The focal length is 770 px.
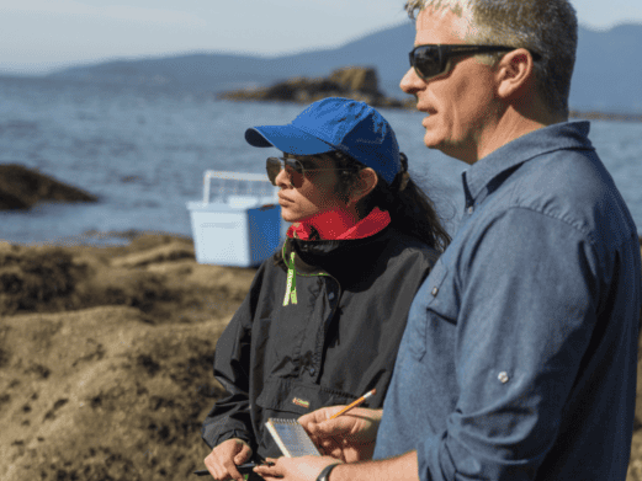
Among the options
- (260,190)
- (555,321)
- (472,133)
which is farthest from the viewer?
(260,190)

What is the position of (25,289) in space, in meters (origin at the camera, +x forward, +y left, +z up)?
(5.99, 2.28, -0.38)

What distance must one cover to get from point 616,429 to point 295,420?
0.93 meters

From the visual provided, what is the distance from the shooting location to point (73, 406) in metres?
4.21

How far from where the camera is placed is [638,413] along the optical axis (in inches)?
201

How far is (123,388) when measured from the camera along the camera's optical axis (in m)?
4.30

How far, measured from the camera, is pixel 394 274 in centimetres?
221

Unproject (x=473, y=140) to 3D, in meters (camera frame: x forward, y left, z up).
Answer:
(1.47, -0.30, 0.19)

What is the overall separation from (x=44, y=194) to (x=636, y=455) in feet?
47.2

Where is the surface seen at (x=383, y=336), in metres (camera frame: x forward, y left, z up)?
(2.15, -0.18, -0.27)

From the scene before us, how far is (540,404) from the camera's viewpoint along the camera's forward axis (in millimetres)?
1230

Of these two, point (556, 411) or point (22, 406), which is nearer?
point (556, 411)

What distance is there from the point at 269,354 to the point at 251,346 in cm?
7

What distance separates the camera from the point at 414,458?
1377 millimetres

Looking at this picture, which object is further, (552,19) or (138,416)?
(138,416)

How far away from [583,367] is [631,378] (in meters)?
0.23

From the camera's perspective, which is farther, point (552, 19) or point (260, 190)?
point (260, 190)

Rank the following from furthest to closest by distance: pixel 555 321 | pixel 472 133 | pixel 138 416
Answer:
pixel 138 416
pixel 472 133
pixel 555 321

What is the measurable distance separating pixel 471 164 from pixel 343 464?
0.64m

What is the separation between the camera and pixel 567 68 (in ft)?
4.73

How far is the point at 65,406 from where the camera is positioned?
166 inches

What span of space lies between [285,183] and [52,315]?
128 inches

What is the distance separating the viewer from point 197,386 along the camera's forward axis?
14.6 feet
